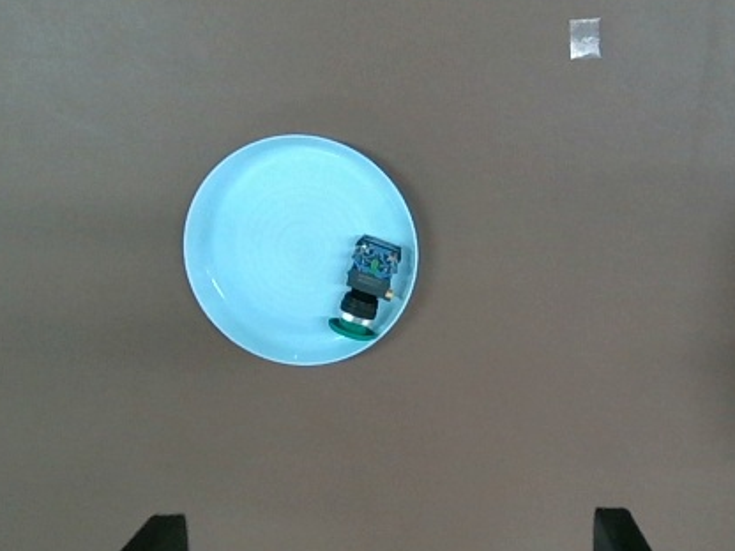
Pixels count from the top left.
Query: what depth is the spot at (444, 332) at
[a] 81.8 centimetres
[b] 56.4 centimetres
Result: [b]
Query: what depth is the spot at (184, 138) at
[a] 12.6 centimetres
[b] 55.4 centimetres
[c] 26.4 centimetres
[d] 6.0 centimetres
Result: [b]
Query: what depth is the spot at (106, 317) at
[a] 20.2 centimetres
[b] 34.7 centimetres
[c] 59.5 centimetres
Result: [c]
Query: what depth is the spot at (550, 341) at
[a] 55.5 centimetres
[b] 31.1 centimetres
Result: [a]
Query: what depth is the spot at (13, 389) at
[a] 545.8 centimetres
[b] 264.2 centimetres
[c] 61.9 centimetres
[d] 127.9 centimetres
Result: [c]
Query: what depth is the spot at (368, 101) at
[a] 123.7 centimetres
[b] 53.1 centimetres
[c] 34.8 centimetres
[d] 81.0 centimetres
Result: [b]
